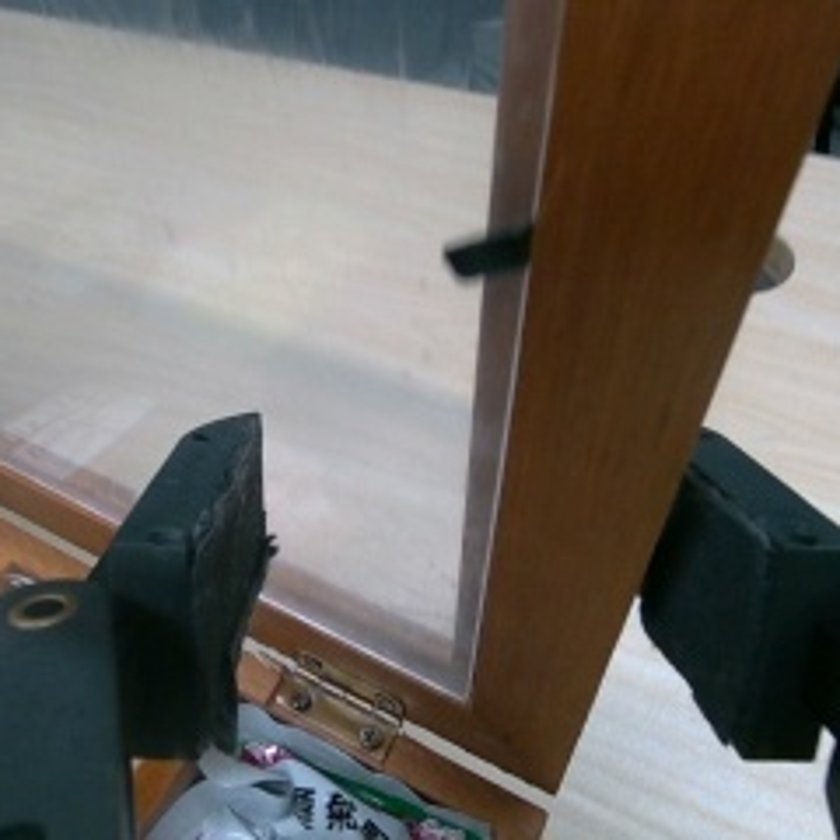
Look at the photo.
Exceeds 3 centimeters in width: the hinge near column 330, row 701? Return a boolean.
false

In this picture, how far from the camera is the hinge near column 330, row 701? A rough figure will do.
15 centimeters

